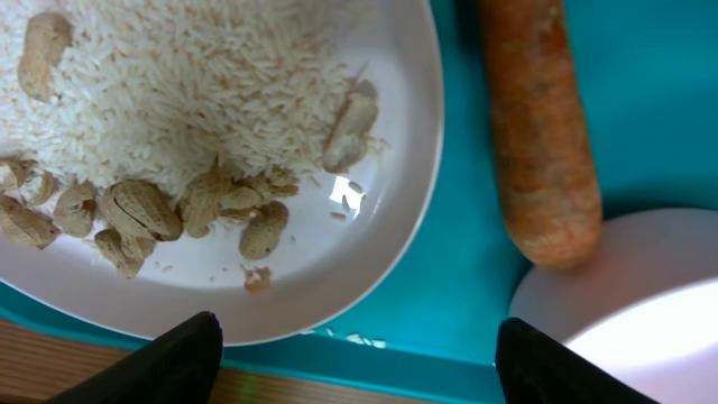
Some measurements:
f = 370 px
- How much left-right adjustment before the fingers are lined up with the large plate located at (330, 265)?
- Left 1.1 centimetres
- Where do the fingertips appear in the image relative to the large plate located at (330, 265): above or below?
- Below
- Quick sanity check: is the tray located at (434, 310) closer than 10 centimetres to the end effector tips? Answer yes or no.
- Yes
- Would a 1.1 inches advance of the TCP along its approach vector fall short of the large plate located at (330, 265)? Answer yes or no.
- Yes
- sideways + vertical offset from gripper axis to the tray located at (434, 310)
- Right 3.5 centimetres and down 4.5 centimetres
